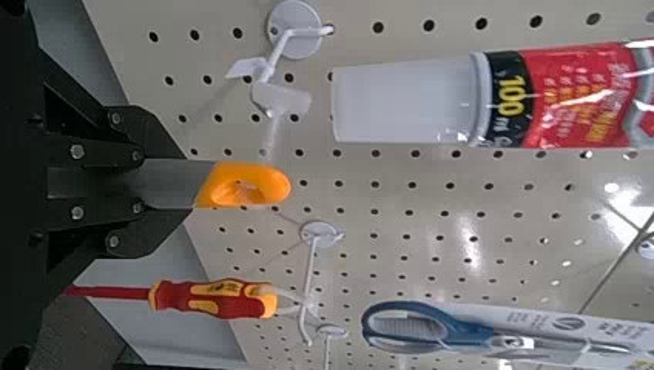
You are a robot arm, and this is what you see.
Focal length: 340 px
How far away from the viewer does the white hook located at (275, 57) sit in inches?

6.4

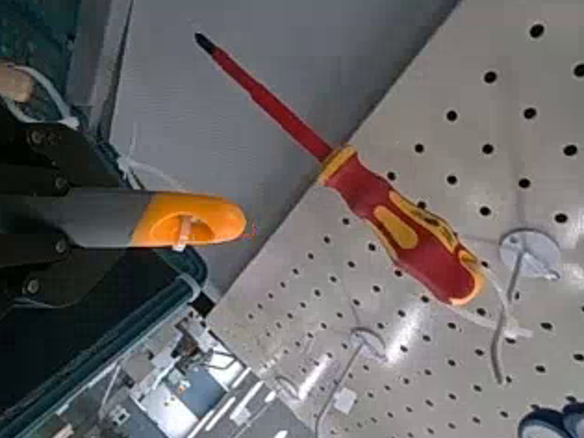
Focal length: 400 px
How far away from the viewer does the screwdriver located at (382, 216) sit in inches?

7.8

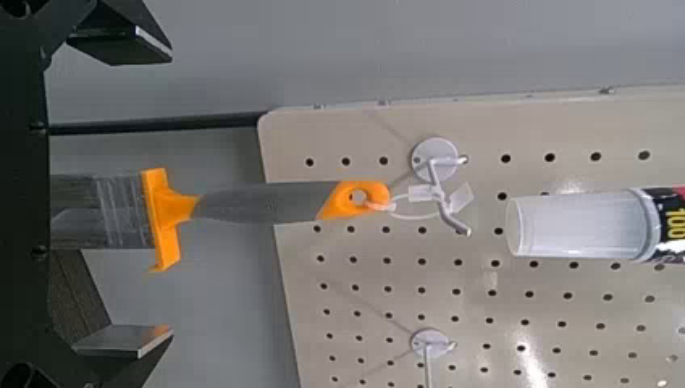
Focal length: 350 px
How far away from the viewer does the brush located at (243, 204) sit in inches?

7.9

